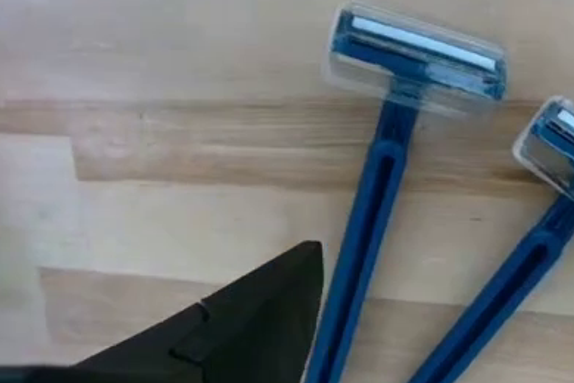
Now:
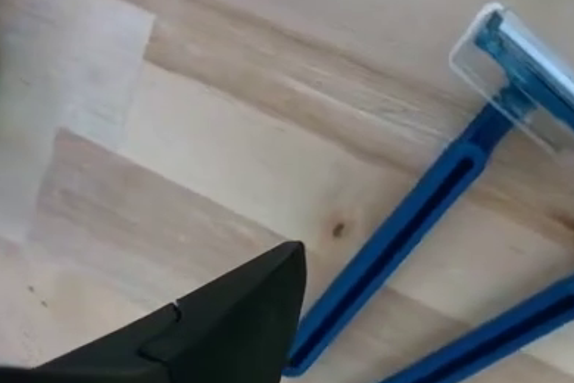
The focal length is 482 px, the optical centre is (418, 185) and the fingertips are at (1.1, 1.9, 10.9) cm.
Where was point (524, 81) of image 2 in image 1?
[403, 68]
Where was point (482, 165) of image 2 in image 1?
[403, 157]
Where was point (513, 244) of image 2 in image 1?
[469, 215]
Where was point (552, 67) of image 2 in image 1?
[422, 38]
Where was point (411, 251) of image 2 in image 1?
[375, 259]
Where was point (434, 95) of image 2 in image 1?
[336, 106]
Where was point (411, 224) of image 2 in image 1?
[365, 235]
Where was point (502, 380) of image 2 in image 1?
[512, 343]
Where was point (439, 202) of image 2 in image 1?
[379, 206]
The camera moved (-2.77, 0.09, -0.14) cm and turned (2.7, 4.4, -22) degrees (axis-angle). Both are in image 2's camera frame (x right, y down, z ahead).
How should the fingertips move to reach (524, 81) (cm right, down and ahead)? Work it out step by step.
In image 1: (403, 68)
Lens distortion: small
Corrected for the turn = (403, 68) rotated by (-2.7, -4.4, 22) degrees = (407, 87)
Parallax in x = 407 - 524 = -117 px
Pixels from centre = 407 - 418 = -11 px
Depth = (focal length * move right - pixels from centre * move ahead) / parallax = (482 * (-2.77) - (-11) * (-0.14)) / (-117) = (-1335.14 - 1.54) / (-117) = -1336.68 / (-117) = 11.4 cm
Right of the camera = (x - centre x) * depth / focal length = (524 - 418) * 11.4 / 482 = 2.5 cm
Down from the camera = (y - centre y) * depth / focal length = (81 - 185) * 11.4 / 482 = -2.5 cm
Offset = (right, down, depth) - fingertips = (2.5, -2.5, 11.4) - (1.1, 1.9, 10.9) = (1.4, -4.4, 0.5) cm
Between the fingers? no
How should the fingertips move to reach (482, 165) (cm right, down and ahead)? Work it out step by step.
In image 1: (403, 157)
Lens distortion: small
Corrected for the turn = (403, 157) rotated by (-2.7, -4.4, 22) degrees = (374, 169)
Parallax in x = 374 - 482 = -108 px
Pixels from centre = 374 - 418 = -44 px
Depth = (focal length * move right - pixels from centre * move ahead) / parallax = (482 * (-2.77) - (-44) * (-0.14)) / (-108) = (-1335.14 - 6.16) / (-108) = -1341.3 / (-108) = 12.4 cm
Right of the camera = (x - centre x) * depth / focal length = (482 - 418) * 12.4 / 482 = 1.6 cm
Down from the camera = (y - centre y) * depth / focal length = (165 - 185) * 12.4 / 482 = -0.5 cm
Offset = (right, down, depth) - fingertips = (1.6, -0.5, 12.4) - (1.1, 1.9, 10.9) = (0.5, -2.4, 1.5) cm
Between the fingers? no
